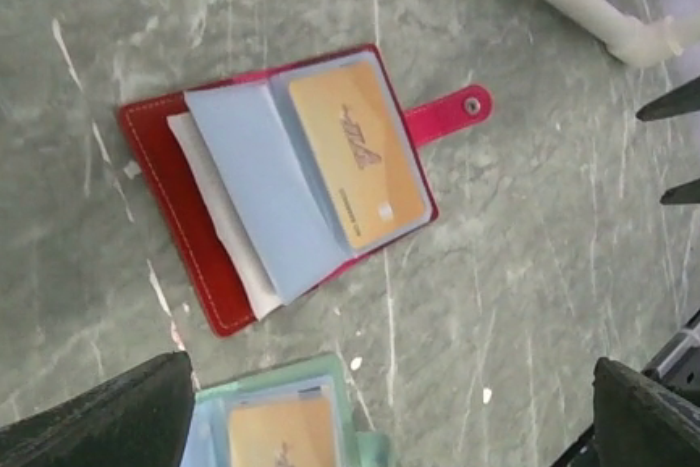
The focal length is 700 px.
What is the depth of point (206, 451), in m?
0.29
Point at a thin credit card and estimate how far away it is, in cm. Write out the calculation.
Pixel: (341, 99)
Opposite edges: (330, 68), (395, 235)
Span in the image = √((395 - 330)² + (235 - 68)²) = 179 px
Actual span ≈ 8.9 cm
Depth = focal length × actual span / span in the image = 700 × 8.9 / 179 = 34.8 cm
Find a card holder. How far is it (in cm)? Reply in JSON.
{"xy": [461, 110], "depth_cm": 39.8}
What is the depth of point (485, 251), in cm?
44.6
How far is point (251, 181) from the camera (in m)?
0.30
